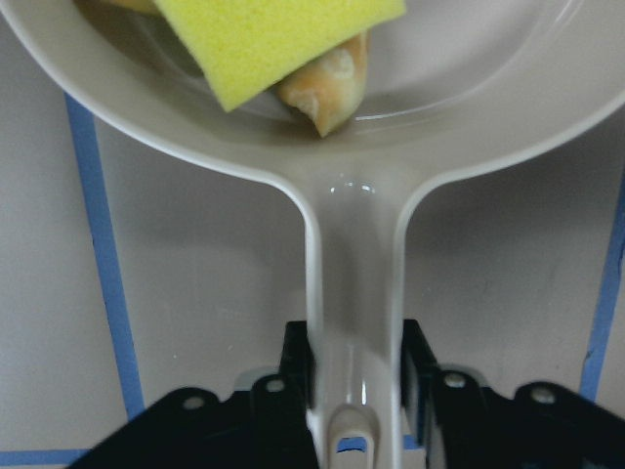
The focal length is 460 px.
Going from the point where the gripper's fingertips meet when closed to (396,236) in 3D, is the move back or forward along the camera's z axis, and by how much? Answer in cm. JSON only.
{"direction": "back", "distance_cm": 2.3}

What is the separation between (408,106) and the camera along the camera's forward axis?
0.613ft

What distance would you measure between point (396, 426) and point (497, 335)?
11.0cm

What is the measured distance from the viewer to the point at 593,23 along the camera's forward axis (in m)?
0.167

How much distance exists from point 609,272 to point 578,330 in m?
0.034

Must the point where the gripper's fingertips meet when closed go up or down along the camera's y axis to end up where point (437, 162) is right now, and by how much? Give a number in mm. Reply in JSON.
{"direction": "up", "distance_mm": 60}

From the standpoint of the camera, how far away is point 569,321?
230 mm

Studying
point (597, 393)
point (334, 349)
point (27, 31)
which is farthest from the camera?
point (597, 393)

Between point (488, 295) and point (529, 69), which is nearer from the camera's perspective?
point (529, 69)

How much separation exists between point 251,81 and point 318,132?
0.041 metres

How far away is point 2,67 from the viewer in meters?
0.180

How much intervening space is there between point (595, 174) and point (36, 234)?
0.252 m

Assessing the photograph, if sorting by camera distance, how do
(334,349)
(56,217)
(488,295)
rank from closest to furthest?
(334,349) → (56,217) → (488,295)

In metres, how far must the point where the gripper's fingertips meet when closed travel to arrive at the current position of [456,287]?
0.083

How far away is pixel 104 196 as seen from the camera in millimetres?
199

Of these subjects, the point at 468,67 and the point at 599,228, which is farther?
the point at 599,228

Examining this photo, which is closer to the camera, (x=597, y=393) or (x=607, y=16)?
(x=607, y=16)

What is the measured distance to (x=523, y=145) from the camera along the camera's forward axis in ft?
0.444

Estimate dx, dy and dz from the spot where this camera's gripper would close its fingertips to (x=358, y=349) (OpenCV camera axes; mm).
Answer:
(1, 0, -8)

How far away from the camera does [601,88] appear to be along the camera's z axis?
0.469 ft

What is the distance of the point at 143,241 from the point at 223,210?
40 millimetres

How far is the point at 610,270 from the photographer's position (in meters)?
0.221

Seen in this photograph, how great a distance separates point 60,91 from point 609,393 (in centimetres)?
30.4

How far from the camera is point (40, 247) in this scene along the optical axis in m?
0.205

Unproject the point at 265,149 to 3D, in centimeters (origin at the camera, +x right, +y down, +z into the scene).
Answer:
(-1.9, -2.8, 15.4)

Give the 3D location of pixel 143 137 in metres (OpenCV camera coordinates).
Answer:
(-0.050, -0.027, 0.129)

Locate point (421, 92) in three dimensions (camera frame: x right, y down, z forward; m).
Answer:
(0.041, -0.058, 0.186)
